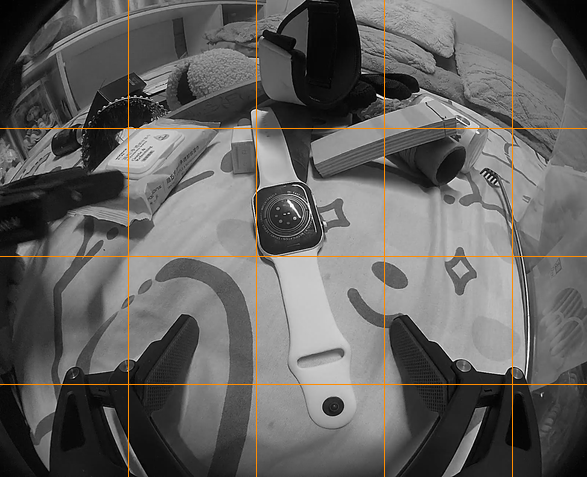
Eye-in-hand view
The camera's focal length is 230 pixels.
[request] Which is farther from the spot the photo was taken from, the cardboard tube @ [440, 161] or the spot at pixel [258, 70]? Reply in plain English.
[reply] The spot at pixel [258, 70] lies farther out.
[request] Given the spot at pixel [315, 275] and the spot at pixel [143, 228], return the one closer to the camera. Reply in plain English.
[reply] The spot at pixel [315, 275], I think.
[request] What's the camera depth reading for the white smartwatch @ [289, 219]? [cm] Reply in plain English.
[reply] I'd estimate 12.6 cm.
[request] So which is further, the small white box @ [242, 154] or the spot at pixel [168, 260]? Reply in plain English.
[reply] The small white box @ [242, 154] is more distant.
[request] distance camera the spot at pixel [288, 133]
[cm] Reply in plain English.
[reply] Its depth is about 16.1 cm.
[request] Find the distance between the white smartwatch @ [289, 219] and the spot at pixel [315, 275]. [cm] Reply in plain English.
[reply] 3.4 cm or so.
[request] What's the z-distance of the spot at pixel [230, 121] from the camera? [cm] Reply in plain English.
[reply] The camera is 23.2 cm from the spot at pixel [230, 121].
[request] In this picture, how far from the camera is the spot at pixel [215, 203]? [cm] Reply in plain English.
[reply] Estimated at 15.2 cm.
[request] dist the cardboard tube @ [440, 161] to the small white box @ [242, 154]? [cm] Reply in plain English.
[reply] About 15.9 cm, straight-line.
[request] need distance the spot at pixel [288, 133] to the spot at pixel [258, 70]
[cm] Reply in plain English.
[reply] About 19.6 cm.
